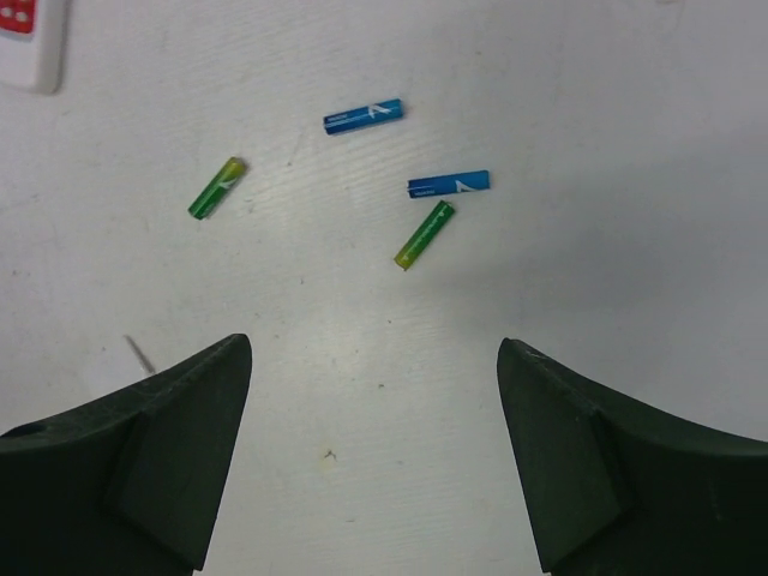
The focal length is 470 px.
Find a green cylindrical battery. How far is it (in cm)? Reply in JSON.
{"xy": [233, 171], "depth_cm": 26.9}
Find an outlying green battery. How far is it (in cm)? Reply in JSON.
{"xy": [444, 210], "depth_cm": 25.4}
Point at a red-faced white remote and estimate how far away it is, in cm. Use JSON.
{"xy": [30, 23], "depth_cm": 26.2}
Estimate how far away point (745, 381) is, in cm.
25.6
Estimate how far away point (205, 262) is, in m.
0.292
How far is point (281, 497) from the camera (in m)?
0.319
